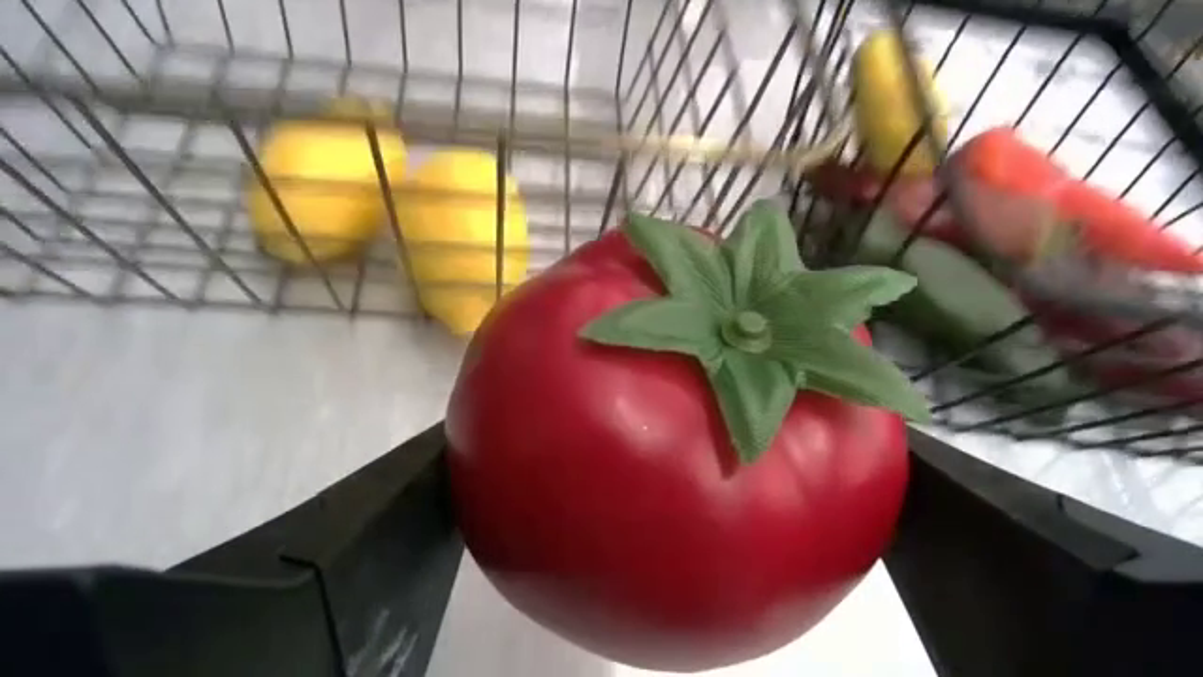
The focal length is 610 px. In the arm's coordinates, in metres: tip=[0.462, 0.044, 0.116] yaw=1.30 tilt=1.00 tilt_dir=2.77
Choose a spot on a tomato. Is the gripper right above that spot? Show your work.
Tomato: at (679, 442)
Spot straight below the gripper: (667, 448)
Error right in the picture ≈ -0.007 m
Error up in the picture ≈ -0.015 m
Picture right, in the arm's axes = (cos(yaw), sin(yaw)) = (cos(1.30), sin(1.30)) = (0.267, 0.964)
Picture up, in the arm's axes = (-sin(yaw), cos(yaw)) = (-0.964, 0.267)
Move = error right · picture right + error up · picture up = -0.007 · (0.267, 0.964) + (-0.015) · (-0.964, 0.267) = (0.013, -0.011) m
New position = tip + move = (0.462, 0.044) + (0.013, -0.011) = (0.475, 0.033) m
Distance to move = √(0.013² + (-0.011)²) = 0.017 m
Lined up (within 0.02 m)? 0.017 < 0.02, so yes
